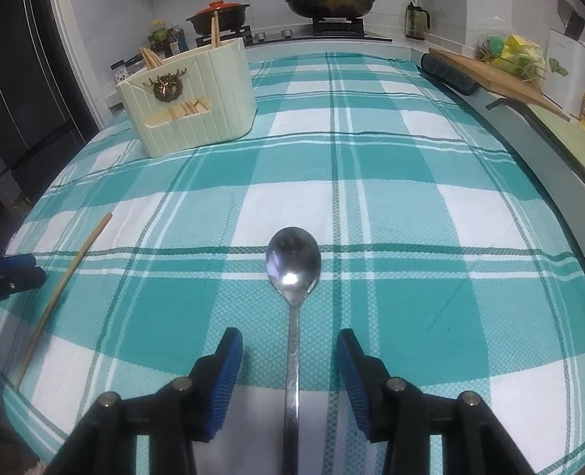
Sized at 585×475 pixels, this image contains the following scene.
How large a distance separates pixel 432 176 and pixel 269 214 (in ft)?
0.53

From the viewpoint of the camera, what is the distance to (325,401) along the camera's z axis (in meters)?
0.11

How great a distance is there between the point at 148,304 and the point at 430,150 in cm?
31.3

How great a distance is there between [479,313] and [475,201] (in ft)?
0.38

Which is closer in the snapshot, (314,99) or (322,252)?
(322,252)

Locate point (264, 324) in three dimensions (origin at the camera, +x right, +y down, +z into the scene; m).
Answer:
(-0.017, 0.051, 0.149)

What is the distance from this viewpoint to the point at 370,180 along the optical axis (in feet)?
0.74

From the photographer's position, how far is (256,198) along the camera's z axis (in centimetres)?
22.5

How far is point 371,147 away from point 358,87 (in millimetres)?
229

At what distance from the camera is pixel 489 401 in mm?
94

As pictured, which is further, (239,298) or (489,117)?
(489,117)

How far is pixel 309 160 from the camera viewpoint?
0.26 metres

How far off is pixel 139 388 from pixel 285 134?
29.6 cm

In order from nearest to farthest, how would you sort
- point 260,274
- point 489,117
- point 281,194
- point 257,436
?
point 257,436 < point 260,274 < point 281,194 < point 489,117

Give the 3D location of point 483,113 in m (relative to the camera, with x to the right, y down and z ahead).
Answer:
(0.299, -0.206, 0.292)

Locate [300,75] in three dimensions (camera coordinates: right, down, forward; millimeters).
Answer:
(19, -358, 491)

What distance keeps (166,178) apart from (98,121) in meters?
0.78

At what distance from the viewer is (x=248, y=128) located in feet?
1.03

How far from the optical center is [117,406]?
0.171 feet

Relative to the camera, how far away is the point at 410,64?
54.8 cm

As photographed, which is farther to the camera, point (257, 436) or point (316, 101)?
point (316, 101)

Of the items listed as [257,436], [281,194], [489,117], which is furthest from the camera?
[489,117]

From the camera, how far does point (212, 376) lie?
0.07 metres
